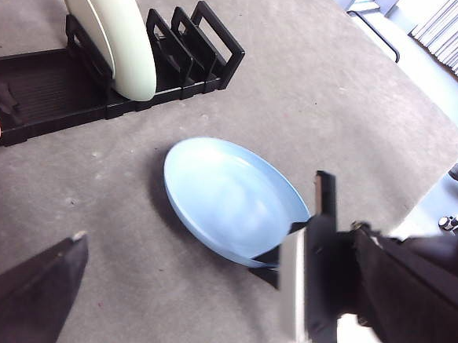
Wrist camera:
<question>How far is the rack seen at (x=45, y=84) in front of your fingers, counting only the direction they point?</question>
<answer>350 millimetres</answer>
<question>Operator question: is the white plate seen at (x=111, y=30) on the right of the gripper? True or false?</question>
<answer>False</answer>
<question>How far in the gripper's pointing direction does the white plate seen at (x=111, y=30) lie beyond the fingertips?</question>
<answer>263 millimetres</answer>
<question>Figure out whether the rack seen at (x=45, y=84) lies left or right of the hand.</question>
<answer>Left</answer>
